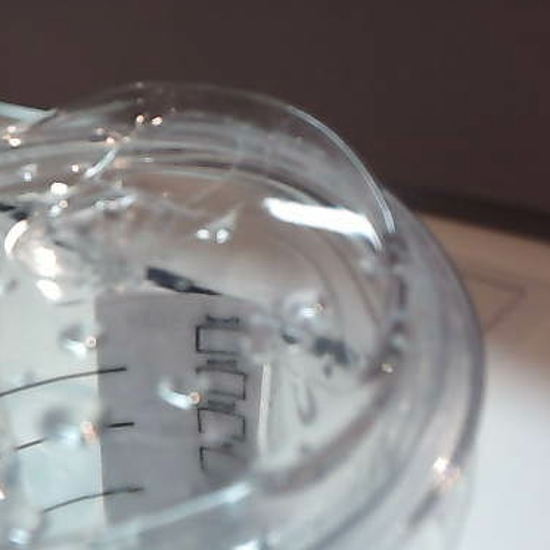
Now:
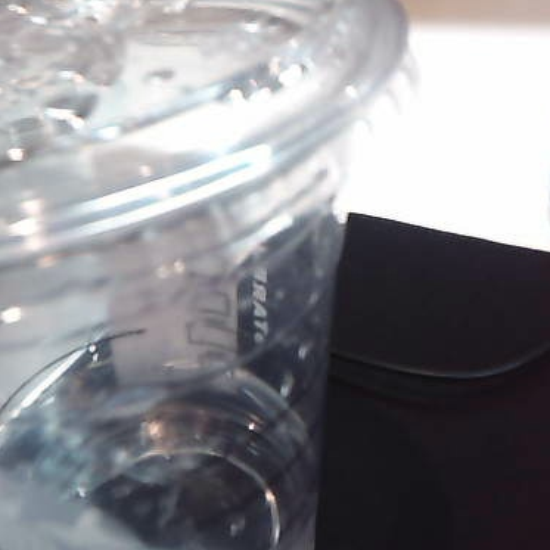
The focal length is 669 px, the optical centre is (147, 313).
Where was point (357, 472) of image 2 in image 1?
out of view
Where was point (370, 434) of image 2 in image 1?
out of view
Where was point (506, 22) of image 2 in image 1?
out of view
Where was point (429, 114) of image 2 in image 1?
out of view
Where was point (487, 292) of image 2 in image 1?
out of view
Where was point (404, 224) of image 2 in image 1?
out of view
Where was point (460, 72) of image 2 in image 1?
out of view
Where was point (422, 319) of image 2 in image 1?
out of view
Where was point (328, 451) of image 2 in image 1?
out of view
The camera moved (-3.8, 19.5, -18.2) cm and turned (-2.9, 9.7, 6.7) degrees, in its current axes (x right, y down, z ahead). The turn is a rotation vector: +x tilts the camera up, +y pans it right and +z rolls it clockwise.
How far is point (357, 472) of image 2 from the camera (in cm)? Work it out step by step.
Same point in image 1: out of view, so can't triangulate
Depth ≈ 17.4 cm
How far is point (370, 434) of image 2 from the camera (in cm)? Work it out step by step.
Same point in image 1: out of view, so can't triangulate
Depth ≈ 18.3 cm
